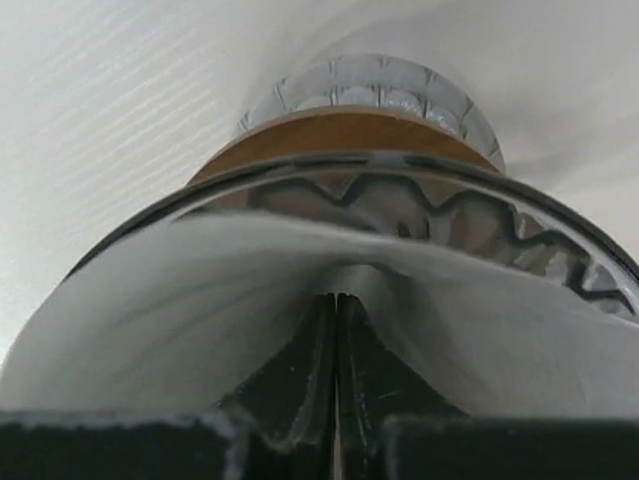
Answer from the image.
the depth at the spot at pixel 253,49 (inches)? About 8.8 inches.
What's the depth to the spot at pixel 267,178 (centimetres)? About 8.3 centimetres.
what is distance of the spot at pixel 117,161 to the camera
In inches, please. About 9.5 inches.
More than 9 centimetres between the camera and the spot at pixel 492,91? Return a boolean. True
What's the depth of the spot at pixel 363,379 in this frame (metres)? About 0.089 metres.
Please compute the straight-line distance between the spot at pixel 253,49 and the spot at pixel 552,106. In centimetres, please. About 11.7 centimetres.
